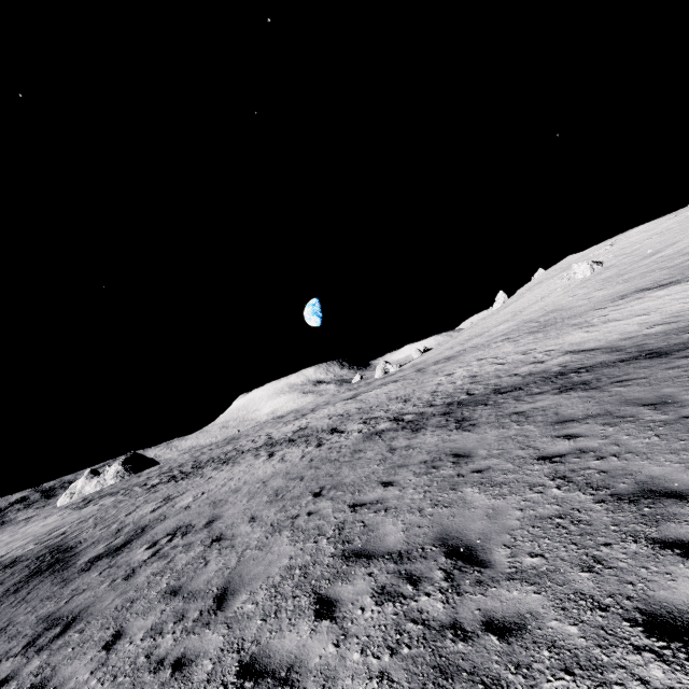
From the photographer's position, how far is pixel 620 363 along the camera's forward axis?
11.9 meters

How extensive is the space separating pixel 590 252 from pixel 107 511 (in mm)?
72951

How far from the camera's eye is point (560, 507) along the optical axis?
482cm

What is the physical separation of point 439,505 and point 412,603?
7.98 feet

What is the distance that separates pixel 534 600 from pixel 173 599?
6.38 metres

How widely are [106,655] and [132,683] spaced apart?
4.75ft

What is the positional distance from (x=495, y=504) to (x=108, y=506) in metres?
33.4

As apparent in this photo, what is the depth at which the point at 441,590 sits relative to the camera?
406cm

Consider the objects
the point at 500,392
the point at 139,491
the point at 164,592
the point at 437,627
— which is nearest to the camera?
the point at 437,627

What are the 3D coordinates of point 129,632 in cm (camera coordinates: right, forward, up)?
(-365, 586, -490)

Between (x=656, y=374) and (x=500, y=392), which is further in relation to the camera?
(x=500, y=392)

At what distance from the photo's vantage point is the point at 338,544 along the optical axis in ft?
20.5

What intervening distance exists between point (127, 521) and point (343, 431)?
11940mm

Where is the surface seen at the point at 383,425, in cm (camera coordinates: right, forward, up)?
(197, 1723, -407)

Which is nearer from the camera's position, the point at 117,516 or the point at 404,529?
the point at 404,529

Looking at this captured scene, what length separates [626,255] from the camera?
44.4 meters

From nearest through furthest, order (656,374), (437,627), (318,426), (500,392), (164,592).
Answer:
(437,627) → (164,592) → (656,374) → (500,392) → (318,426)

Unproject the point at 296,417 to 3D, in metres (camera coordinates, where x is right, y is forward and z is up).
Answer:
(-7.69, 55.28, -11.66)

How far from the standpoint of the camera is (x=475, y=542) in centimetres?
476

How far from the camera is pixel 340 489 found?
945 cm

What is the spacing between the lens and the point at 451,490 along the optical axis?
6723mm

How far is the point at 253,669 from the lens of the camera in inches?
155

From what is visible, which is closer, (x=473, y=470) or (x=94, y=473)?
(x=473, y=470)
